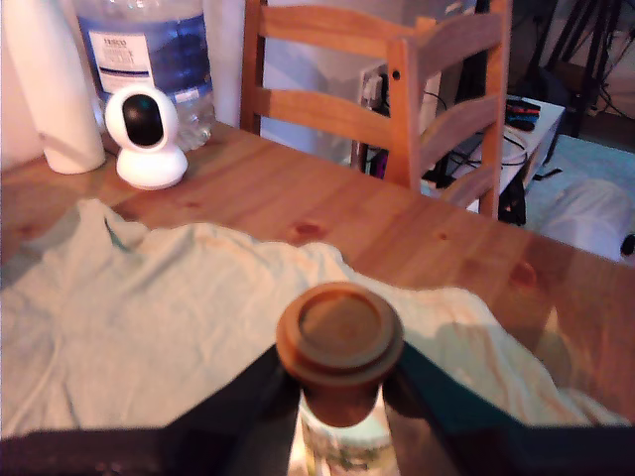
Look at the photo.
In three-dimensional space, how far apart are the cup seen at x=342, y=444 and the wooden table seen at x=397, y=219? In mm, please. 332 mm
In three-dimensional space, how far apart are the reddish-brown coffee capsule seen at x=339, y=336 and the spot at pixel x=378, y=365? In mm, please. 11 mm
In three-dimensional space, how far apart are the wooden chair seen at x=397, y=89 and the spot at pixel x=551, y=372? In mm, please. 389 mm
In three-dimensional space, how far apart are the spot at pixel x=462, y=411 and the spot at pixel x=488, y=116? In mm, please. 816 mm
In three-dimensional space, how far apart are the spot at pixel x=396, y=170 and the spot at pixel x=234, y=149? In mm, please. 237 mm
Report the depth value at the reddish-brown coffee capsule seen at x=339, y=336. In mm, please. 99 mm
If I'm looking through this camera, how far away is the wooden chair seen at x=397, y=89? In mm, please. 588 mm
